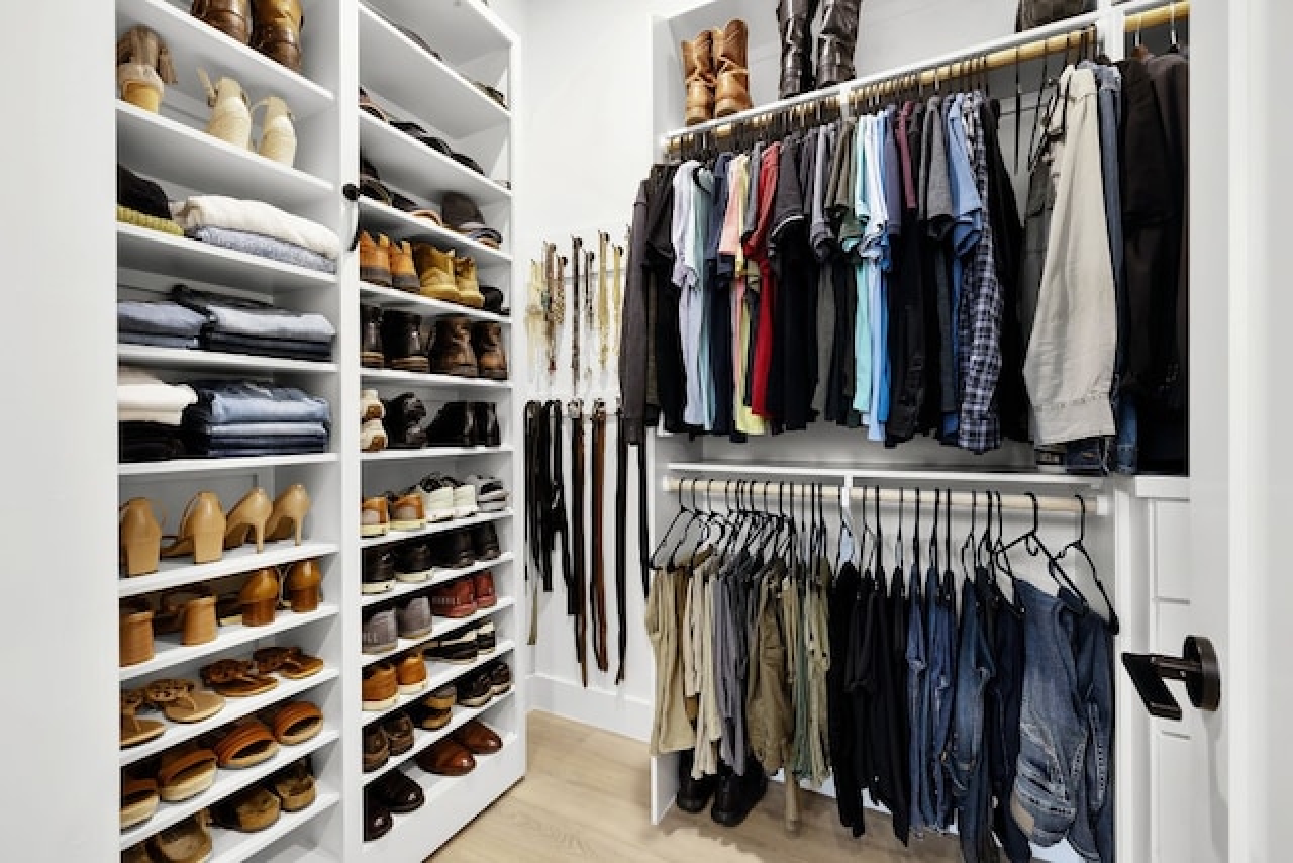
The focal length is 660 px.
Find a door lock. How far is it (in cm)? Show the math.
Pixel: (1176, 669)
Opposite edges: (1132, 682), (1219, 672)
Size in the image = √((1219 − 1132)² + (682 − 672)²) = 88 px
Physical size ≈ 9.2 cm
Depth = focal length × physical size / size in the image = 660 × 9.2 / 88 = 69.0 cm
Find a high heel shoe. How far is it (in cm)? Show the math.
Pixel: (227, 112)
Opposite edges: (205, 69), (241, 148)
Size in the image = √((241 − 205)² + (148 − 69)²) = 87 px
Physical size ≈ 16.9 cm
Depth = focal length × physical size / size in the image = 660 × 16.9 / 87 = 128.2 cm
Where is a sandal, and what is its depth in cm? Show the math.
Pixel: (235, 678)
Opposite edges: (203, 672), (275, 686)
Size in the image = √((275 − 203)² + (686 − 672)²) = 73 px
Physical size ≈ 14.7 cm
Depth = focal length × physical size / size in the image = 660 × 14.7 / 73 = 132.9 cm
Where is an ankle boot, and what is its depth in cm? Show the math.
Pixel: (730, 69)
Opposite edges: (726, 116), (734, 19)
Size in the image = √((734 − 726)² + (116 − 19)²) = 97 px
Physical size ≈ 25.5 cm
Depth = focal length × physical size / size in the image = 660 × 25.5 / 97 = 173.5 cm
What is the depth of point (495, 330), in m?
1.84
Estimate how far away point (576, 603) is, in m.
2.23
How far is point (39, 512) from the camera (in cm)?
82.1
